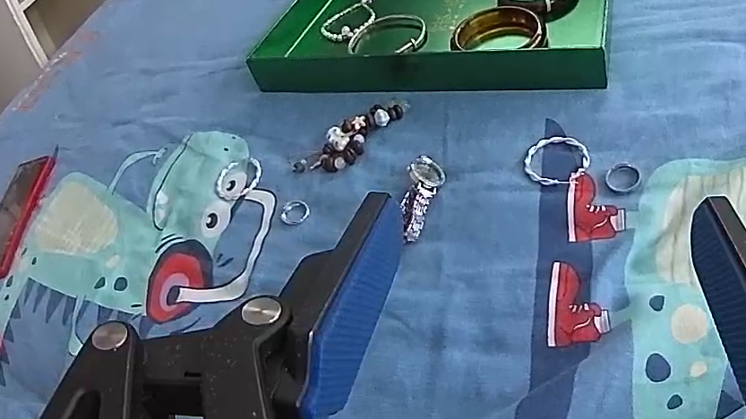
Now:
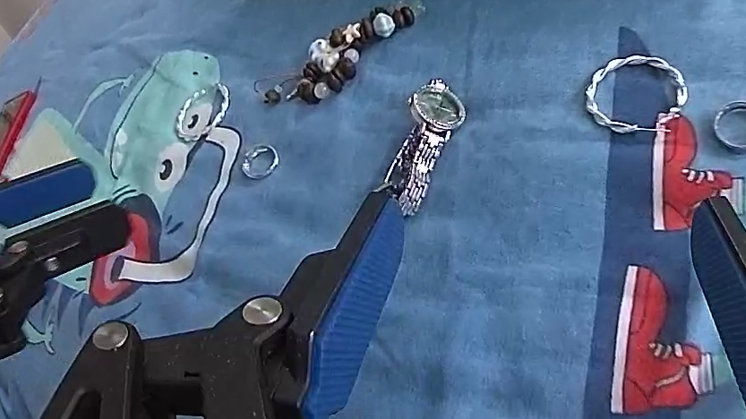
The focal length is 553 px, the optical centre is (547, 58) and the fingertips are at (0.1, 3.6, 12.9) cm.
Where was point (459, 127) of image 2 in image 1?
[442, 185]
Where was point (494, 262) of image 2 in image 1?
[471, 266]
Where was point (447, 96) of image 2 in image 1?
[432, 165]
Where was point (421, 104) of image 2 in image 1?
[416, 170]
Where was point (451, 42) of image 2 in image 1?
[431, 130]
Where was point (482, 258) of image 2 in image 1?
[463, 264]
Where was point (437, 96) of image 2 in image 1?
[426, 165]
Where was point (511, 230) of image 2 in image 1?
[481, 246]
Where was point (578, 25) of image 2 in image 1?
[518, 118]
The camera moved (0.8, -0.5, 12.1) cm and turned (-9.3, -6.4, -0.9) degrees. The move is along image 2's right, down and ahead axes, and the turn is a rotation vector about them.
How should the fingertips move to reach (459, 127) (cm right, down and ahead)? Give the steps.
In image 1: (442, 185)
Lens distortion: too large to triangulate
Depth by eye ≈ 22.2 cm
Right of the camera = (x − centre x) × depth ÷ focal length = (459 − 547) × 22.2 ÷ 553 = -3.5 cm
Down from the camera = (y − centre y) × depth ÷ focal length = (127 − 58) × 22.2 ÷ 553 = 2.8 cm
From the fingertips = (right, down, depth) − fingertips = (-3.5, 2.8, 22.2) − (0.1, 3.6, 12.9) = (-3.6, -0.8, 9.3) cm
If I closed now, would that point be between the fingertips? no
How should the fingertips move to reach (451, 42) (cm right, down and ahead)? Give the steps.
In image 1: (431, 130)
Lens distortion: too large to triangulate
Depth by eye ≈ 25.9 cm
Right of the camera = (x − centre x) × depth ÷ focal length = (451 − 547) × 25.9 ÷ 553 = -4.5 cm
Down from the camera = (y − centre y) × depth ÷ focal length = (42 − 58) × 25.9 ÷ 553 = -0.7 cm
From the fingertips = (right, down, depth) − fingertips = (-4.5, -0.7, 25.9) − (0.1, 3.6, 12.9) = (-4.6, -4.3, 13.0) cm
If I closed now, would that point be between the fingertips? no
